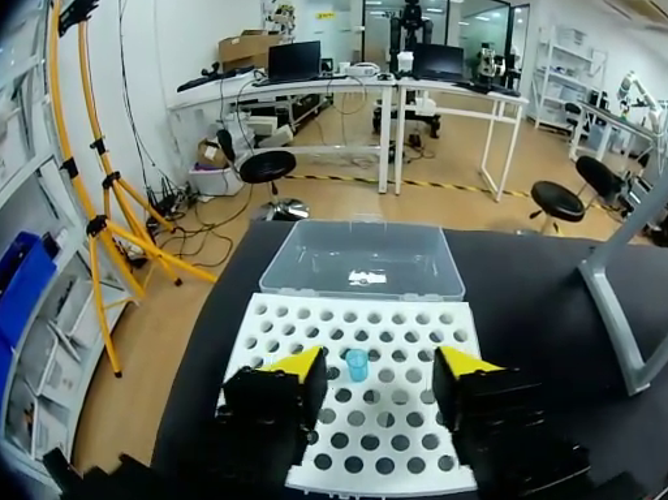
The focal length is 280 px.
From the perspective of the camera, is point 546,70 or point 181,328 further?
point 546,70

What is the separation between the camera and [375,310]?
148mm

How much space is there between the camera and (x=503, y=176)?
4.971 feet

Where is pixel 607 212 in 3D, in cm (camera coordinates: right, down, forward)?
(229.0, -31.5, 146.6)

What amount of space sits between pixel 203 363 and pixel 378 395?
0.15 meters

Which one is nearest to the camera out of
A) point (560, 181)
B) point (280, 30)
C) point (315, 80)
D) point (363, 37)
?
point (315, 80)

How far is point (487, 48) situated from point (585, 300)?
190.0 cm

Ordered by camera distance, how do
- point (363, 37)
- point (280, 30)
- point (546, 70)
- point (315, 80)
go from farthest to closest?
1. point (363, 37)
2. point (280, 30)
3. point (546, 70)
4. point (315, 80)

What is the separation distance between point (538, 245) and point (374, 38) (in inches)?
218.99

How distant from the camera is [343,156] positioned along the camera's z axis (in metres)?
2.26

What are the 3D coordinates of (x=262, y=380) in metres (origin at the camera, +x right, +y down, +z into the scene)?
(-0.025, 0.043, 0.083)

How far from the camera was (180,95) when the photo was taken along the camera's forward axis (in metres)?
1.45

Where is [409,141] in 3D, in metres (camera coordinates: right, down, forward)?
(0.698, -1.046, 2.432)

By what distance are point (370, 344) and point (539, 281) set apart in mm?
209

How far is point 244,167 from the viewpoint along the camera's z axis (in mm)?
1404

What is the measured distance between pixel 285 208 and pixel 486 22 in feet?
17.47

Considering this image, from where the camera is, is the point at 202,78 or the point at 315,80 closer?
the point at 315,80

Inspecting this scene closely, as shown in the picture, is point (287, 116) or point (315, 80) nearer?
point (315, 80)

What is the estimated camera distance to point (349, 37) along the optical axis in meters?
4.14

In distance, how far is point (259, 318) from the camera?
151 millimetres

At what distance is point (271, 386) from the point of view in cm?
8.1

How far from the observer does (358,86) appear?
50.76 inches

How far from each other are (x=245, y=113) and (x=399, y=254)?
2.65 metres
